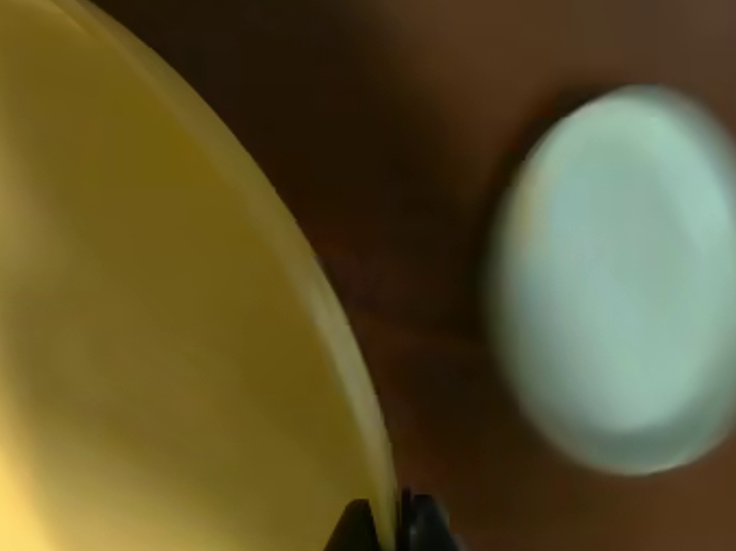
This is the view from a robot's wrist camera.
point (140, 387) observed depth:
11.4 cm
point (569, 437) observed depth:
34.1 cm
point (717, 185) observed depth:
39.5 cm
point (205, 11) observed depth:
27.0 cm
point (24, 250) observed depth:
11.4 cm
